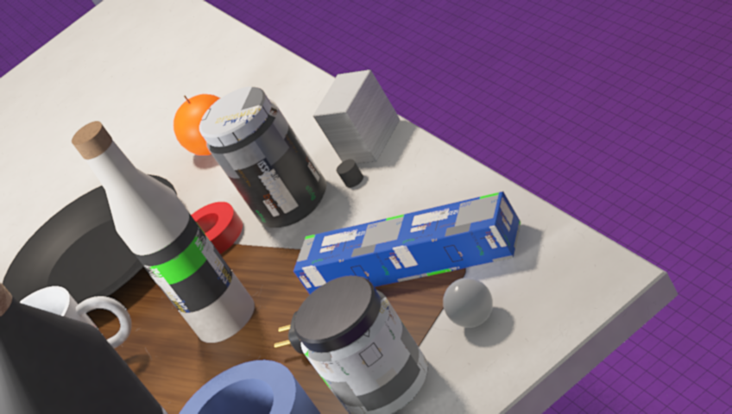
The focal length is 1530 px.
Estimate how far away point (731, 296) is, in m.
2.20
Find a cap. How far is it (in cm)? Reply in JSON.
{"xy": [350, 173], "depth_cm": 145.5}
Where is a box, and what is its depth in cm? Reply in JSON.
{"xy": [413, 243], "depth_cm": 128.2}
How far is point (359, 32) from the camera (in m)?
3.33
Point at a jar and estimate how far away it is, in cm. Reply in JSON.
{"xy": [360, 347], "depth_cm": 115.0}
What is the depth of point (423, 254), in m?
1.29
